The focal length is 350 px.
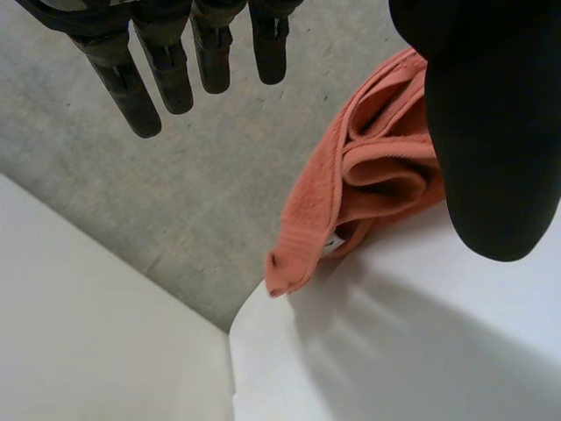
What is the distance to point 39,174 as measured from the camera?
0.434 metres

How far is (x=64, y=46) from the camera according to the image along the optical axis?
0.423 metres

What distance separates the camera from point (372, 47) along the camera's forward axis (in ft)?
1.672

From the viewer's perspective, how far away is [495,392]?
155 millimetres

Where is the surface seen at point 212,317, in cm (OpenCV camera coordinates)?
(-10.0, 15.2, 50.1)

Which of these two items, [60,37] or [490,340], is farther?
[60,37]

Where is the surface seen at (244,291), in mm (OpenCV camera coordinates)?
(-54, 115, 508)

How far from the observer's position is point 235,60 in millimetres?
468

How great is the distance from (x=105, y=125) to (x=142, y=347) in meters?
0.287

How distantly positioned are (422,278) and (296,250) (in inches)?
4.42

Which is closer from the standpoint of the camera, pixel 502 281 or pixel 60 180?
pixel 502 281

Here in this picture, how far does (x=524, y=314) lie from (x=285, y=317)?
0.244 meters

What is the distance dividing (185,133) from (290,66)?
6.95 inches

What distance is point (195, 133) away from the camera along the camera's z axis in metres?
0.469

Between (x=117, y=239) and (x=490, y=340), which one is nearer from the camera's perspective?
(x=490, y=340)

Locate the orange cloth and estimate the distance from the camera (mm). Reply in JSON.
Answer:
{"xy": [351, 192], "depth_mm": 272}

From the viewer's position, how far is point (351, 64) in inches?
19.90

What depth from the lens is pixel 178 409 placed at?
0.279 metres
